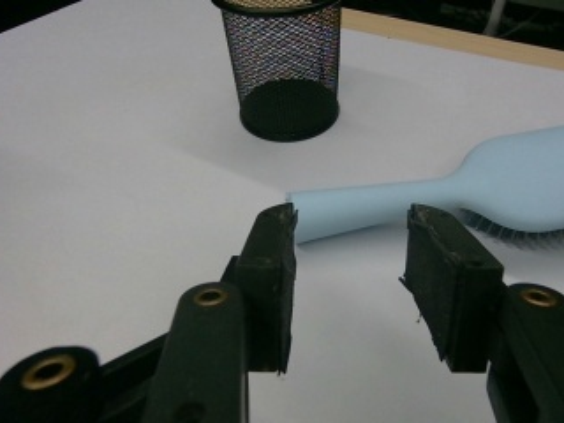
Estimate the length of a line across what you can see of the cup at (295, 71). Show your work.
Physical size ≈ 7.4 cm
Endpoints: (233, 71), (337, 71)
Size in pixels = 337 - 233 = 104 px
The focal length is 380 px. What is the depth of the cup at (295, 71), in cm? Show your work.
Distance = focal length × physical size / size in pixels = 380 × 7.4 / 104 = 27.0 cm
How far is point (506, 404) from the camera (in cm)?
6.6
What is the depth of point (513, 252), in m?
0.222
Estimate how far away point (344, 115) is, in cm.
31.7
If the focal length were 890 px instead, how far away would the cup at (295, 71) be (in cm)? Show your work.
Distance = focal length × physical size / size in pixels = 890 × 7.4 / 104 = 63.3 cm
